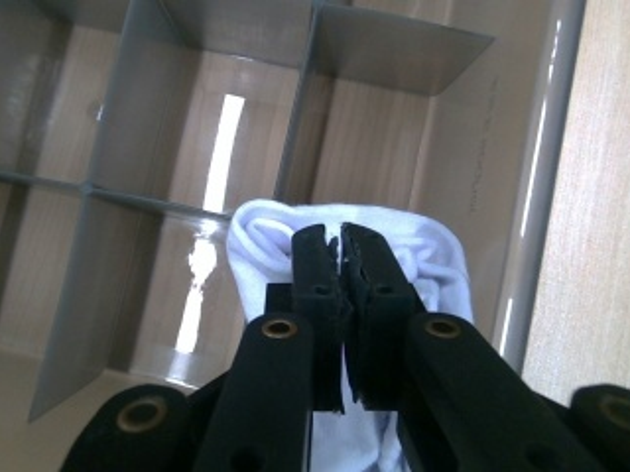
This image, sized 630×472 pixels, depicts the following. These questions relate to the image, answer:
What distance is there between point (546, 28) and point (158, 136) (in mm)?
137

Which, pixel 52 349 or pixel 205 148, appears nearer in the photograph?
pixel 52 349

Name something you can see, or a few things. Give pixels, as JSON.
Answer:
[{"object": "white cloth", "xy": [264, 236]}]

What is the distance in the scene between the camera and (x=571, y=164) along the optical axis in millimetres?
188

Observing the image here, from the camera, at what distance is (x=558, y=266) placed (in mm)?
185

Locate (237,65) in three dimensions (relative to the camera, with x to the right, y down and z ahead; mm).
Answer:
(-33, -73, 180)

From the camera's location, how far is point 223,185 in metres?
0.177

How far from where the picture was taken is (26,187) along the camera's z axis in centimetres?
17.2

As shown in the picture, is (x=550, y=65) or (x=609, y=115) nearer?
(x=550, y=65)

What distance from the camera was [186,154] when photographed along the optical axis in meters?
0.177

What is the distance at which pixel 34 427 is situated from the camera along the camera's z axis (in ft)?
0.399

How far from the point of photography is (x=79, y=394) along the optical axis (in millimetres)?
148

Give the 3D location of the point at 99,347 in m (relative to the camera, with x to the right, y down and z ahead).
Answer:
(-0.083, 0.043, 0.159)

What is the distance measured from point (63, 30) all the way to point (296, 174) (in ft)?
0.388

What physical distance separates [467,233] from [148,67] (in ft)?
0.404

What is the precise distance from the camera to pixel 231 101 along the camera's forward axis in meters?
0.179

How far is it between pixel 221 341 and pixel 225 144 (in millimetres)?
82

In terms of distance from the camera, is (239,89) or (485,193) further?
(239,89)
